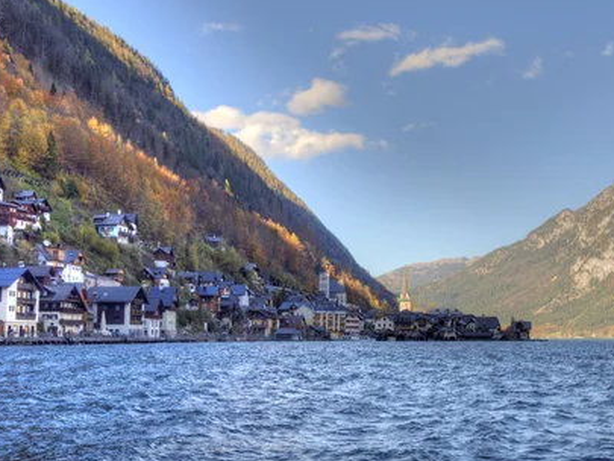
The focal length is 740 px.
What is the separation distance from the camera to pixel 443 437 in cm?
3065

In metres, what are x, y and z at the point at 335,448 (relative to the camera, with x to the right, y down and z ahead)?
(1.08, 8.05, 27.54)

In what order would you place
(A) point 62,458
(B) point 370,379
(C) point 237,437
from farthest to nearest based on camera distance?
(B) point 370,379
(C) point 237,437
(A) point 62,458

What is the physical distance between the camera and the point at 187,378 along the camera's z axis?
60064 millimetres

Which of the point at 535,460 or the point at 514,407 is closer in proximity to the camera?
the point at 535,460

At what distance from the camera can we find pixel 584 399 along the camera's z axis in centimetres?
4642

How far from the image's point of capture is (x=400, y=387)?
55.5 meters

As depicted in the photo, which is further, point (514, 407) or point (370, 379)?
point (370, 379)

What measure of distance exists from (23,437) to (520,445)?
19.1 m

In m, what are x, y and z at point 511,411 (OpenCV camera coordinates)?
(11.12, 9.86, 39.73)

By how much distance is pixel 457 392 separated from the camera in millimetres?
52747

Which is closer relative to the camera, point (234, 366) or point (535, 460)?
point (535, 460)

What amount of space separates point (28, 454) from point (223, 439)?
281 inches

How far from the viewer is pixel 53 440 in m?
28.5

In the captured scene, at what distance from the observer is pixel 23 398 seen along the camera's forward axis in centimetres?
4207

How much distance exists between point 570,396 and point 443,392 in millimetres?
8748

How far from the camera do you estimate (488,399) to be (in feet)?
153

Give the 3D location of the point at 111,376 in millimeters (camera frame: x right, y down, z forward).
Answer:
(-15362, 11567, 60099)

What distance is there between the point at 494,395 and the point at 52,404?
2784cm

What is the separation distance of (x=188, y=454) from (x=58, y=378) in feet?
110

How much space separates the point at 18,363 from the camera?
73617 millimetres

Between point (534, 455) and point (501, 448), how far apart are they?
6.18 ft

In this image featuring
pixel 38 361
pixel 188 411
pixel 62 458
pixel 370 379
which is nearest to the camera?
pixel 62 458
